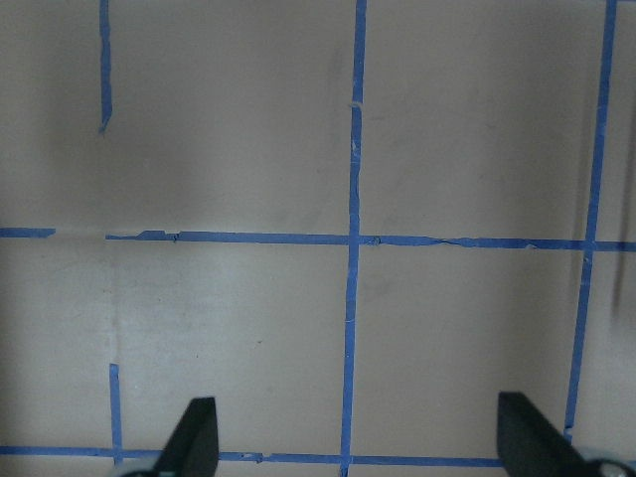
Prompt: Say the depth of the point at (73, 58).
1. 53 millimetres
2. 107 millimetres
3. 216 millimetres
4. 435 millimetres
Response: 4. 435 millimetres

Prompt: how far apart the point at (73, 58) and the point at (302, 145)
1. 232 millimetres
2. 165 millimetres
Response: 1. 232 millimetres

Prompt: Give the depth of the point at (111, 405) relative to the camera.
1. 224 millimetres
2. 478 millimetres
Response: 2. 478 millimetres

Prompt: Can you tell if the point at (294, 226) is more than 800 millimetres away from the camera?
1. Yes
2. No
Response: 2. No

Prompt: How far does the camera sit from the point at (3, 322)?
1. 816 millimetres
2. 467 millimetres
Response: 2. 467 millimetres

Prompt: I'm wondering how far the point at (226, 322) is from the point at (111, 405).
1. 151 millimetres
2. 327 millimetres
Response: 1. 151 millimetres

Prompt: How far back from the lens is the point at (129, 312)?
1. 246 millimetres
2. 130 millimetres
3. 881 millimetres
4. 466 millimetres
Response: 4. 466 millimetres

